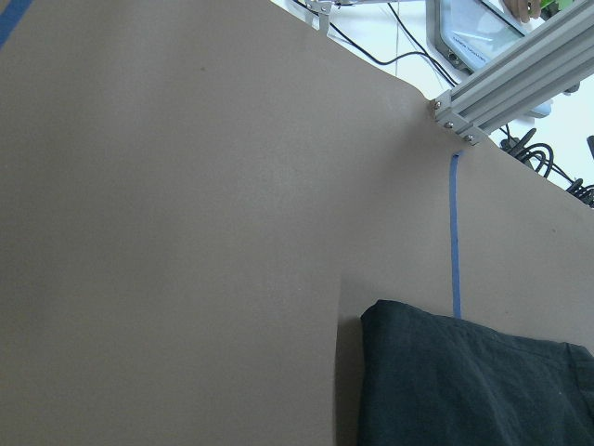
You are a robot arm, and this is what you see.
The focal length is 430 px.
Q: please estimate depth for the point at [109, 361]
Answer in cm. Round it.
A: Close to 23 centimetres.
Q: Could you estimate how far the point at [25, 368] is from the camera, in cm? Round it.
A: It's about 21 centimetres away.
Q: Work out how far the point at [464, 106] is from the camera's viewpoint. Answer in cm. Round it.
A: The depth is 45 centimetres.
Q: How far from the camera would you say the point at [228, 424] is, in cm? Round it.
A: Around 25 centimetres.
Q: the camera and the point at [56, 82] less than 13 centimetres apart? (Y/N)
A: N
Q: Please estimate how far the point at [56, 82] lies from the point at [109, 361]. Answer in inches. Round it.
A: That's roughly 7 inches.
